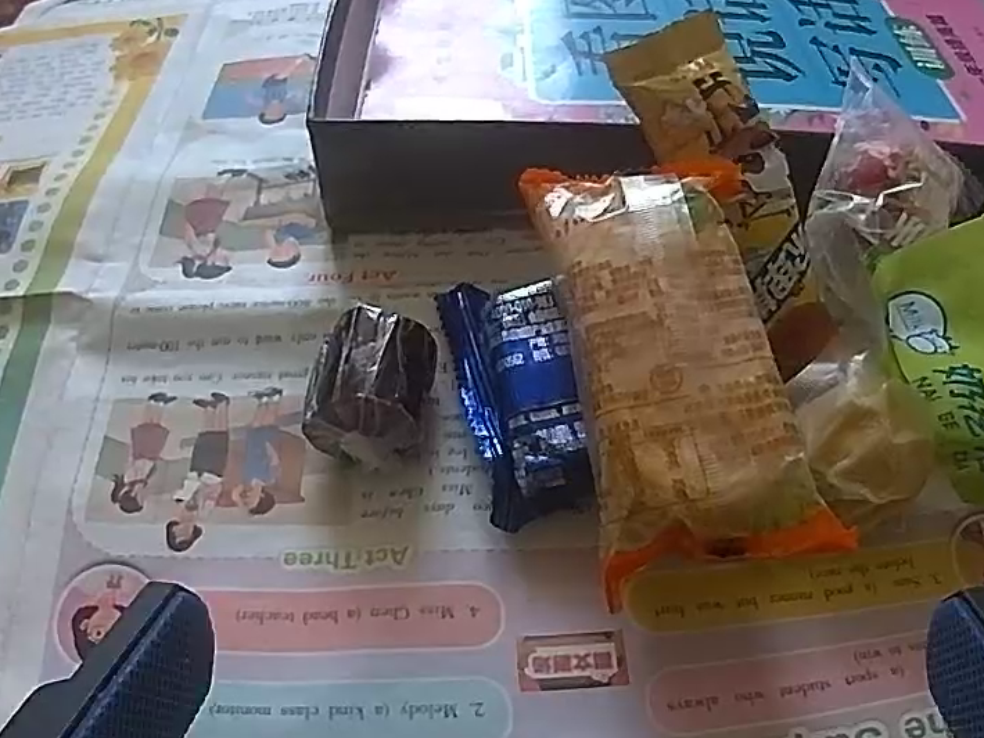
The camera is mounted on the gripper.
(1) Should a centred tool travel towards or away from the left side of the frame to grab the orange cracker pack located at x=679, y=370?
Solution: away from
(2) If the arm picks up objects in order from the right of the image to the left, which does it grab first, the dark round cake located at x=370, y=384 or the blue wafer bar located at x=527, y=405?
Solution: the blue wafer bar
